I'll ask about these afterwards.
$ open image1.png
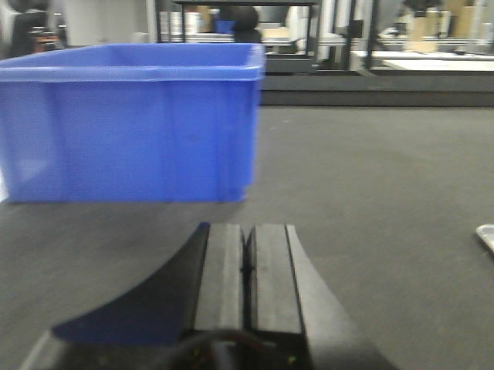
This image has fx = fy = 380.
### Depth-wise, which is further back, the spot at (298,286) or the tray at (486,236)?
I'd go with the tray at (486,236).

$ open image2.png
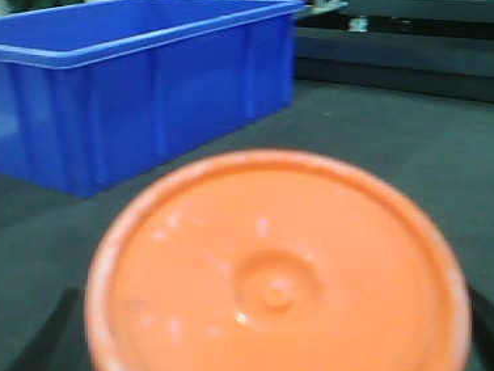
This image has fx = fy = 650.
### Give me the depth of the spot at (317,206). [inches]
The spot at (317,206) sits about 3.8 in away.

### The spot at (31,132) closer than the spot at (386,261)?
No.

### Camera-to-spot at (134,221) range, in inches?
Somewhere near 3.7 in.

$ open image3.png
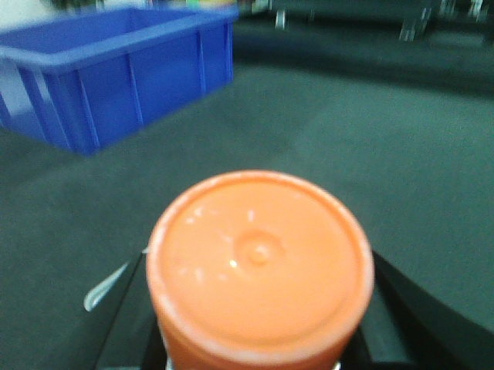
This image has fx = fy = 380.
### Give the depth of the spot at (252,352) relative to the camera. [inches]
Estimated at 2.6 in.

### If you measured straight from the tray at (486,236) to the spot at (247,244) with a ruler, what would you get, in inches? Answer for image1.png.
Estimated: 15.8 in.

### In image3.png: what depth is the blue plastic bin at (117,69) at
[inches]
24.6 in, roughly.

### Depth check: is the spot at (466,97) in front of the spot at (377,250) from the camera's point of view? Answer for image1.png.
No.

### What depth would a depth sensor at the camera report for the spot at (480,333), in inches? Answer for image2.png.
It's 3.7 in away.

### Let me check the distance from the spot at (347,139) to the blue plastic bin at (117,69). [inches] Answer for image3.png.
15.9 in or so.

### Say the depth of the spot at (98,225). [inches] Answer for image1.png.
The camera is 17.1 in from the spot at (98,225).

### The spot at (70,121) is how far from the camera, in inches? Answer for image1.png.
Roughly 17.0 in from the viewpoint.

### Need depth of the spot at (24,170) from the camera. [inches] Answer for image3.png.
It's about 24.1 in away.

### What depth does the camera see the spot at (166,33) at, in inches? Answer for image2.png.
It's about 30.0 in away.

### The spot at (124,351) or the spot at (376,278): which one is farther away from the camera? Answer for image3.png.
The farther one is the spot at (376,278).

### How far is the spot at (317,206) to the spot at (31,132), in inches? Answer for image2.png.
Best guess: 28.7 in.

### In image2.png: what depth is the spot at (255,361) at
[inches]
About 3.2 in from the camera.

